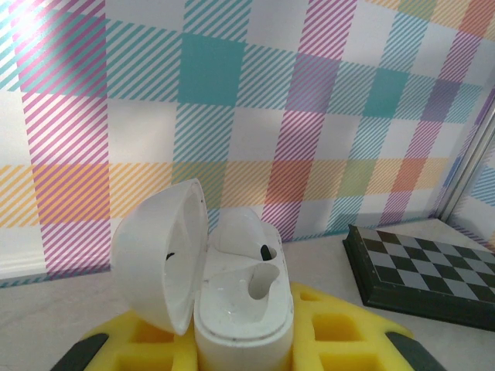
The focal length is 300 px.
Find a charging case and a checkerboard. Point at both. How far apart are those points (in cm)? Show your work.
Charging case: pixel (175, 272), depth ≈ 6.6 cm
Checkerboard: pixel (442, 281), depth ≈ 50.2 cm
Offset across the image ≈ 37.6 cm
Depth offset = 50.2 - 6.6 = 43.6 cm
Straight-line distance = sqrt(offset across the image^2 + depth offset^2) = sqrt(37.6^2 + 43.6^2) = 57.6 cm
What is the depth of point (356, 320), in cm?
6.5
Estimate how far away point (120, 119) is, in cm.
39.1
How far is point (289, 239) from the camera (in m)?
0.640
